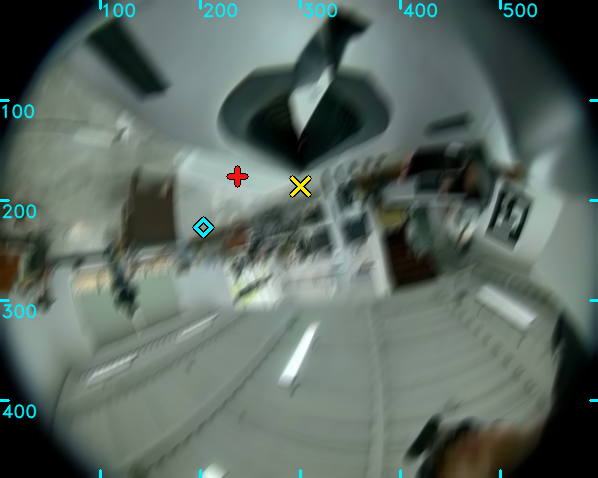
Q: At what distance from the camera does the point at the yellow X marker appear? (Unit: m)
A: 2.53 metres
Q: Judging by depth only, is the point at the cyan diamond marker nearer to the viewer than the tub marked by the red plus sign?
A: Nope
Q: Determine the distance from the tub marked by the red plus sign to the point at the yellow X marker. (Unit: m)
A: 1.79 metres
